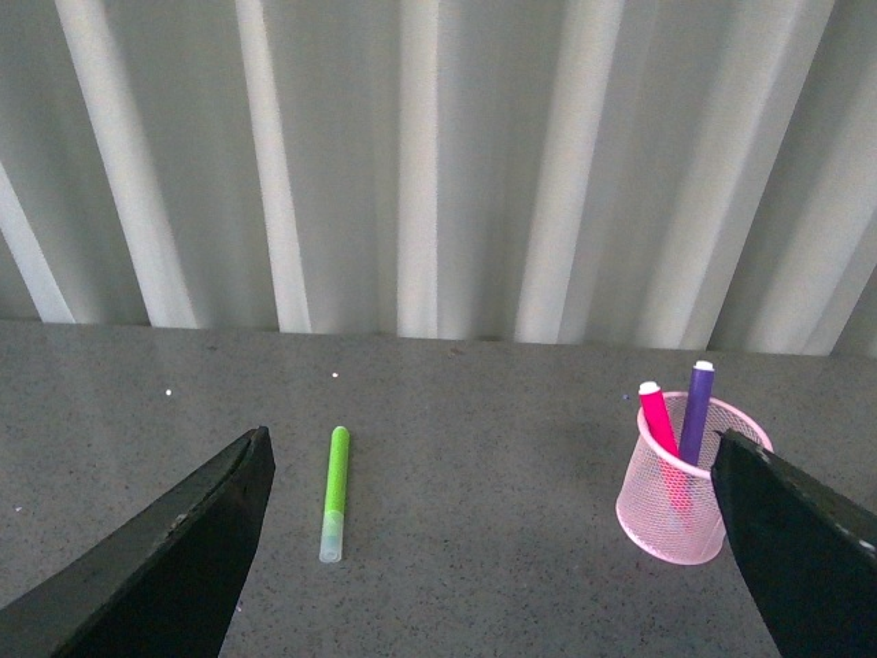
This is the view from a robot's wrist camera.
The left/right displacement of the purple pen relative to the tool tip is seven inches right.
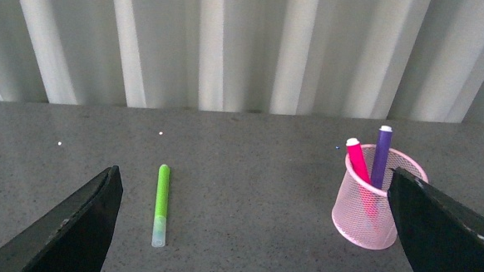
The left/right displacement of the purple pen relative to the tool tip is seven inches right.
